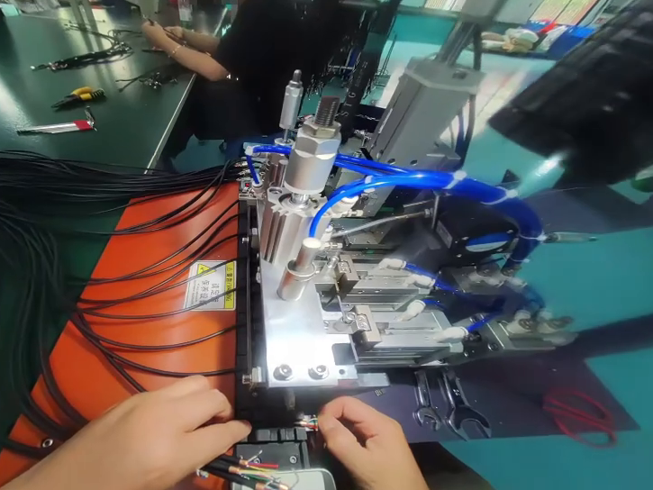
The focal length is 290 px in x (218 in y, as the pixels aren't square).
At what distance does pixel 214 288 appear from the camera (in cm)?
27.7

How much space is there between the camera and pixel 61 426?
0.155m

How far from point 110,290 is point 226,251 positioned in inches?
5.21

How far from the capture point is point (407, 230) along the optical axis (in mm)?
353

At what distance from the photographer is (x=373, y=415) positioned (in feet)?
0.713

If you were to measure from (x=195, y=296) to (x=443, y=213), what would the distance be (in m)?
0.258

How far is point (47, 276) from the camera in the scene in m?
0.228

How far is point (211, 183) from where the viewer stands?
0.401 metres

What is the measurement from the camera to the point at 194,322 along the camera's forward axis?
0.236m

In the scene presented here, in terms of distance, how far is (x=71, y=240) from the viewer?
0.269 meters

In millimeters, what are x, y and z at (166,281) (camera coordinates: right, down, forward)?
(-168, 51, 270)

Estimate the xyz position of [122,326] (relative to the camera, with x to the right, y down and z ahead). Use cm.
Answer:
(-17.8, 9.5, 21.4)

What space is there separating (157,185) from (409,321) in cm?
38.6

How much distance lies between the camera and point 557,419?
1.333ft

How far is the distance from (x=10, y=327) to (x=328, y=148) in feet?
1.048

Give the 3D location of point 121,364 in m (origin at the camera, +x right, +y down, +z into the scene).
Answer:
(-0.159, 0.124, 0.188)
